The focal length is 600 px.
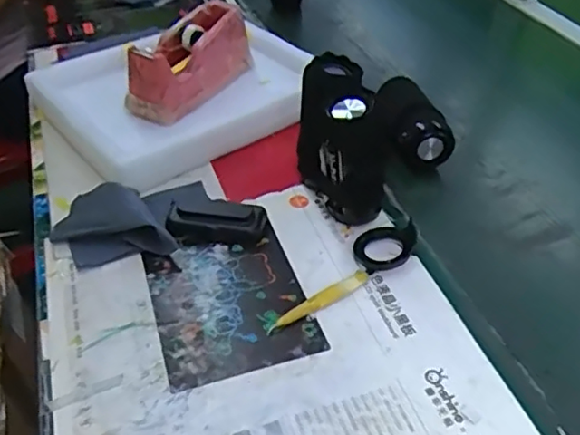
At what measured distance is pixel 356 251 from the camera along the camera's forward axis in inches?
24.86

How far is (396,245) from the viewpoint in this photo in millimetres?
629

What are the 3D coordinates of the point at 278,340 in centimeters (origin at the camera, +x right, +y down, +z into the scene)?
(-1.0, 11.4, 55.3)

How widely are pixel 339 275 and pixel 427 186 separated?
0.712 feet

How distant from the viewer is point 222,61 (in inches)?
33.47

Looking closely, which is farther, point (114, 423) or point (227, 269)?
point (227, 269)

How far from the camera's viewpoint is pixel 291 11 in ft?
3.86

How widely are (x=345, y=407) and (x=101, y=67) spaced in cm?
66.3

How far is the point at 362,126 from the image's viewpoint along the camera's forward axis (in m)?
0.59

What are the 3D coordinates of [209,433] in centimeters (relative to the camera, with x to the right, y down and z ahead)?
(-6.5, 17.5, 48.1)

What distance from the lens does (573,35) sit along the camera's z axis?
1113mm

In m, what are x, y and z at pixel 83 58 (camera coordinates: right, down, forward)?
(-0.315, -0.243, 0.913)

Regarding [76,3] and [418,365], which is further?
[76,3]

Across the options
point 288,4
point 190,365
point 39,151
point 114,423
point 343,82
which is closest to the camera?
point 114,423

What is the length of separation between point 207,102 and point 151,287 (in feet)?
1.11

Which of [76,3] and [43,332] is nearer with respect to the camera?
[43,332]

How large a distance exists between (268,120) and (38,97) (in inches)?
12.84

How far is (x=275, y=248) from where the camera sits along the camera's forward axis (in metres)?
0.65

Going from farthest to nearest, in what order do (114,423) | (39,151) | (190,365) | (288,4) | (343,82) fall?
(288,4)
(39,151)
(343,82)
(190,365)
(114,423)

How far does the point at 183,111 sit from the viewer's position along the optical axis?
2.680 ft

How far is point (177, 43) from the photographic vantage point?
817 mm

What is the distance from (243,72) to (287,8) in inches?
13.22

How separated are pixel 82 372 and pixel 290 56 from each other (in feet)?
1.91
